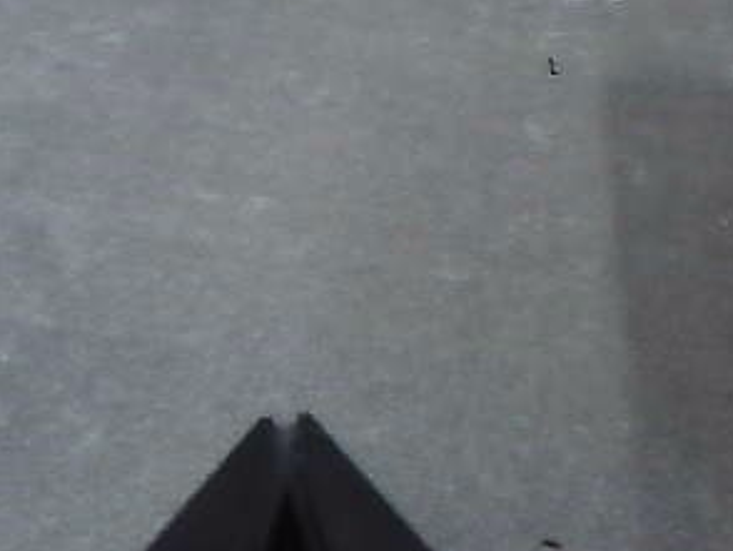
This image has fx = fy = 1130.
* **how much farther pixel (704, 153) is than pixel (422, 469):** 133 millimetres
* **camera depth of pixel (390, 512):** 99 millimetres
* **pixel (8, 180) compared to pixel (78, 73), nearer:** pixel (8, 180)
* **camera range to pixel (709, 287):** 362 millimetres
* **measured distance pixel (133, 173) to pixel (422, 469):** 163 millimetres
* **est. distance pixel (709, 287) to pixel (8, 180):** 235 millimetres
* **pixel (133, 173) depth value:** 394 millimetres
